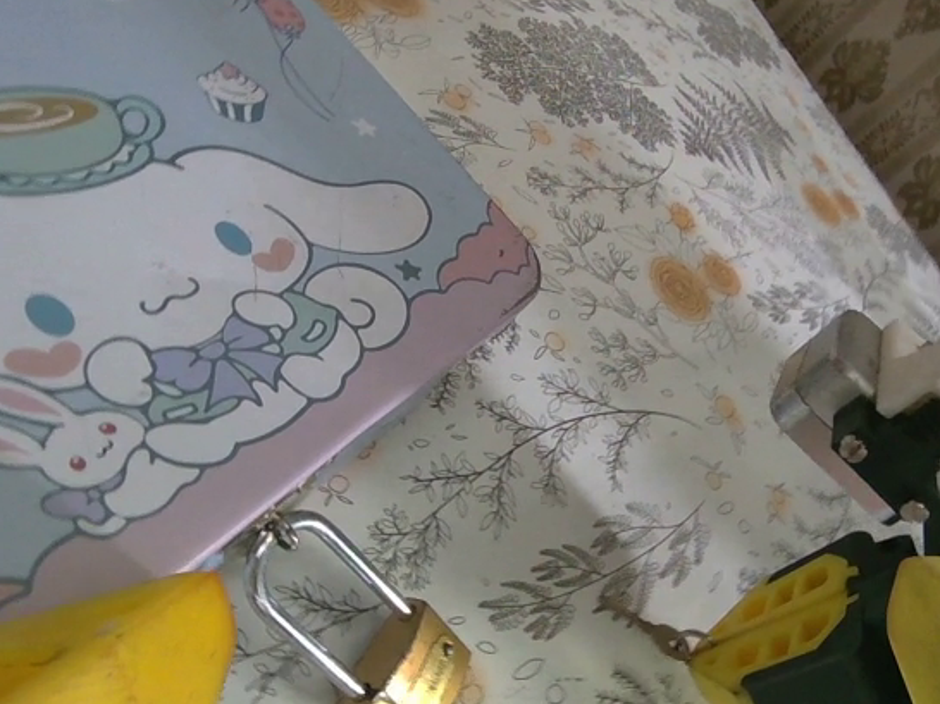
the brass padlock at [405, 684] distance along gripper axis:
4.0 centimeters.
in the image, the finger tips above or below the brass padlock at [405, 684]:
Above.
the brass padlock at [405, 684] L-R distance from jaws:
3.6 centimeters left.
